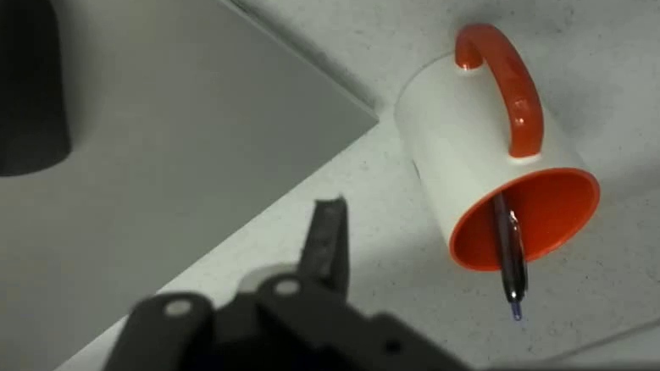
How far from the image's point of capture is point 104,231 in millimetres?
371

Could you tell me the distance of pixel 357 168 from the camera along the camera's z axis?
40.8cm

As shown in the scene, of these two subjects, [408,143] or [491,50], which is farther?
[408,143]

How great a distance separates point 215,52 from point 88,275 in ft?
0.610

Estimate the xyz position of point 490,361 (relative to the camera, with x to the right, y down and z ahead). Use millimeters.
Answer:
(121, 132, 468)

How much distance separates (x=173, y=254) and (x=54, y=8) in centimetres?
18.7

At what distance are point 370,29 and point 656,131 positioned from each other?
0.262m

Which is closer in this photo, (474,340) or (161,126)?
(161,126)

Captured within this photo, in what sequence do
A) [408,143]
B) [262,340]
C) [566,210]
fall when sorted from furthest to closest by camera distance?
[408,143] > [566,210] > [262,340]

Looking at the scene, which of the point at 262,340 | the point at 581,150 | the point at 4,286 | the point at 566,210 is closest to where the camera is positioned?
the point at 262,340

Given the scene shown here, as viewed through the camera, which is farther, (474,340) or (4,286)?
(474,340)

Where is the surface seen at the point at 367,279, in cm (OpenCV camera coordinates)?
(3.1, 7.7, 51.5)

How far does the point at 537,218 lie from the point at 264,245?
193 millimetres

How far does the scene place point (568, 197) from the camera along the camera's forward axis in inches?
13.01

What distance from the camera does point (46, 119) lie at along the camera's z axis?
0.268m

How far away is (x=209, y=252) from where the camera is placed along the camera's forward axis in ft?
1.444

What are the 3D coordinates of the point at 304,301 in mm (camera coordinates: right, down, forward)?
(-4, 21, 114)

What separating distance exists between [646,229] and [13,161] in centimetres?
45.3

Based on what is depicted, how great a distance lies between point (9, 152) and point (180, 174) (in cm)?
9.1

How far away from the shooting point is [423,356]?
0.091m

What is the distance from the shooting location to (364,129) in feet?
1.160

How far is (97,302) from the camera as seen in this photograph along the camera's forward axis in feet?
1.393

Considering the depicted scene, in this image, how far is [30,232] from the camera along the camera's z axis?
357mm
